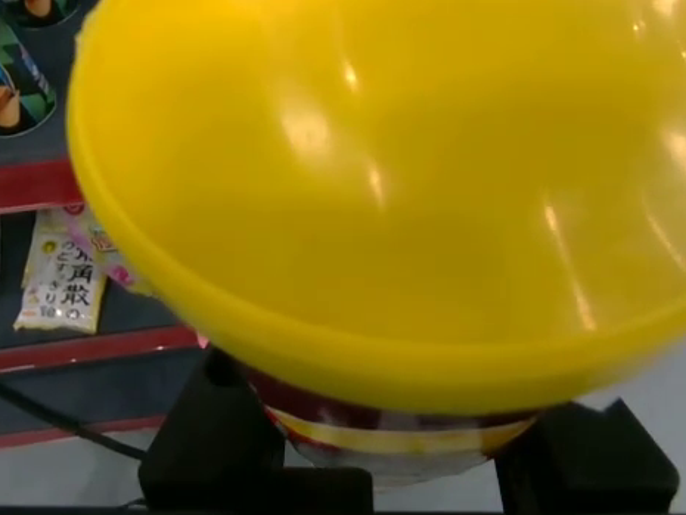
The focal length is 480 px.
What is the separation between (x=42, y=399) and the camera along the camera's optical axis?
111.3 centimetres

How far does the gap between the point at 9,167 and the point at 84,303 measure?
0.42 metres

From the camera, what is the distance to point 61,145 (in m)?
0.40

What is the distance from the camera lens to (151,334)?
0.77 m

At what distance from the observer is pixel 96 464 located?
1124mm

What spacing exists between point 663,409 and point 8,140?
1.45 m

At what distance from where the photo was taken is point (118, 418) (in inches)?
43.08

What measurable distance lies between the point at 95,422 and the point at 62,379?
0.438ft

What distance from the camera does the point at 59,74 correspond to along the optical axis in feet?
1.40

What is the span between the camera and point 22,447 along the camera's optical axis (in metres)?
1.14

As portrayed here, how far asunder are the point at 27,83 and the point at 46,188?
0.08 meters

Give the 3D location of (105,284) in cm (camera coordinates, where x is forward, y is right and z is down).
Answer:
(79.3, -38.9, 4.4)

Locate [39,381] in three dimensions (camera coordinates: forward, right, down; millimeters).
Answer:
(1127, -711, 290)

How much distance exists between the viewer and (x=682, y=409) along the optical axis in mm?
1227

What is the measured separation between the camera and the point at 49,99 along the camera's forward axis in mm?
402

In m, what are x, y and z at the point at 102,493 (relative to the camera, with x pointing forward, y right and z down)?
(1.103, -0.550, 0.541)
